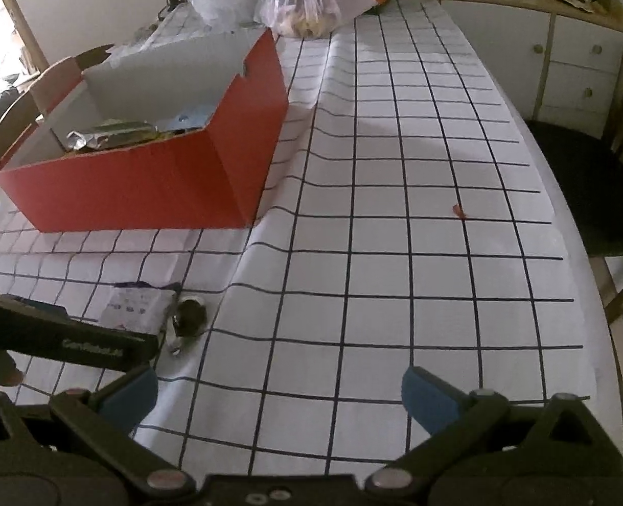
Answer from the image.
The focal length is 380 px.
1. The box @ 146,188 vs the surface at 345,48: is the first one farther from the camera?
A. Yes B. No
B
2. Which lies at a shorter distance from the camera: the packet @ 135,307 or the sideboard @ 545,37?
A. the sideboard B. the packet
B
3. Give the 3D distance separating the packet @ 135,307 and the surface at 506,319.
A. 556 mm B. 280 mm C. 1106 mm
B
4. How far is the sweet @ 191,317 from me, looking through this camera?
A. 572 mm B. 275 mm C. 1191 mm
B
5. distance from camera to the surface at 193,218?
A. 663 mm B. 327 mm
B
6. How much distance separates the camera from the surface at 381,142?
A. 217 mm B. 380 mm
B
